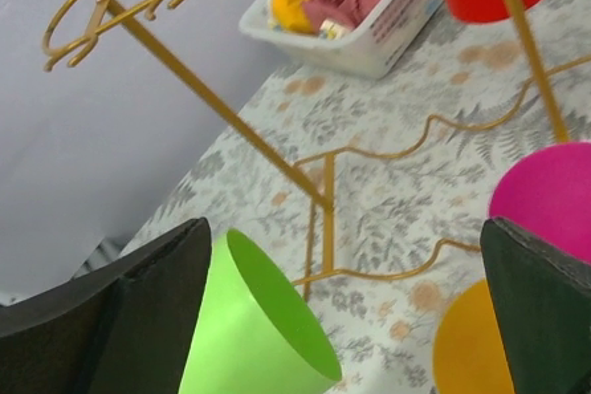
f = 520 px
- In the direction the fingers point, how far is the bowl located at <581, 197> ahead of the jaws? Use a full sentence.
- The approach depth from the fingertips to the bowl located at <581, 197> is about 10.8 centimeters.
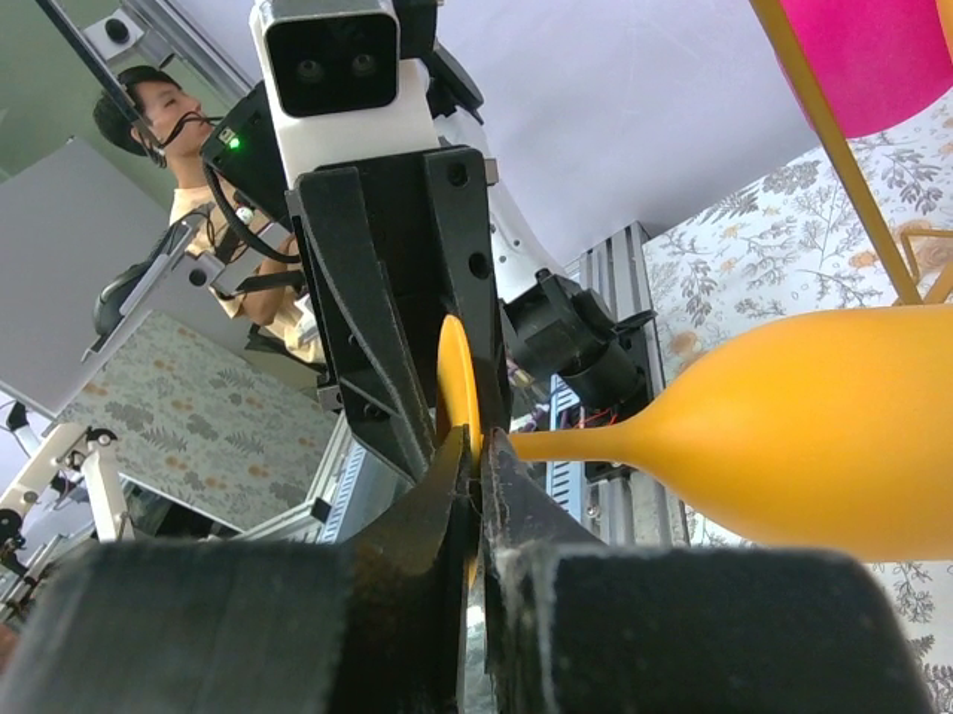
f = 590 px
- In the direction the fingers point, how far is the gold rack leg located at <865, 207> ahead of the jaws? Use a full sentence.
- The approach depth from the fingertips to the gold rack leg located at <865, 207> is about 18.6 centimeters.
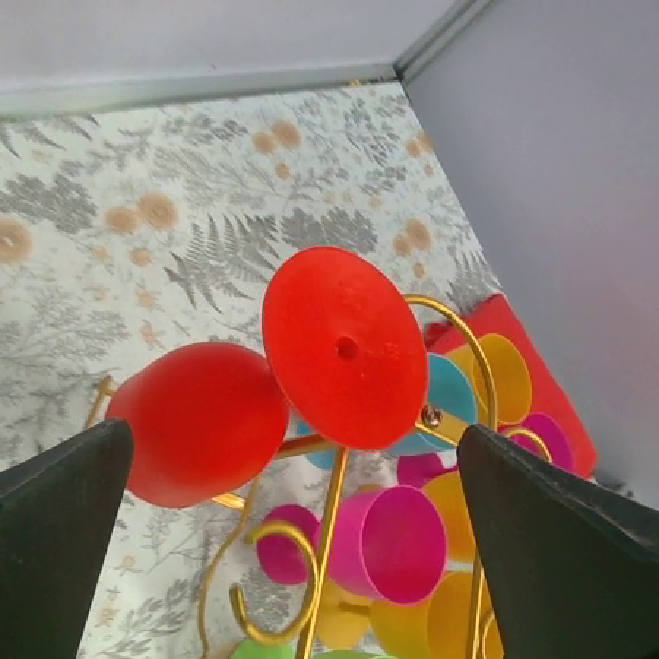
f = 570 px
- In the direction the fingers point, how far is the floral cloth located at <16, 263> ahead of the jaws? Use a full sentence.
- The approach depth from the fingertips to the floral cloth located at <16, 263> is about 29.0 centimeters.
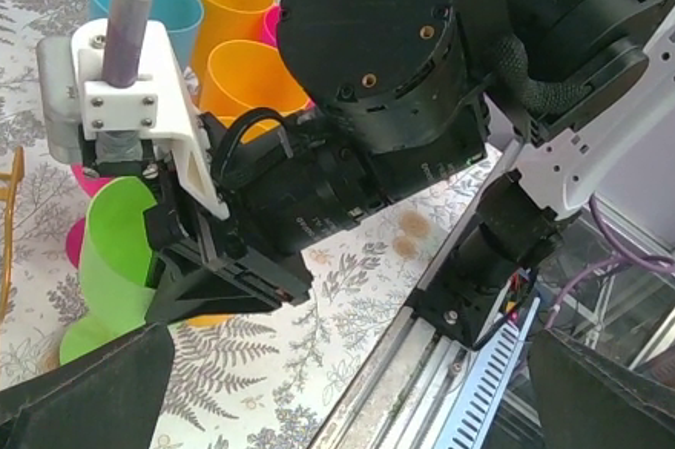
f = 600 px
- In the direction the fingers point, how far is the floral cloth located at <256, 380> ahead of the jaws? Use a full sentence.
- The approach depth from the fingertips to the floral cloth located at <256, 380> is about 16.3 centimeters.
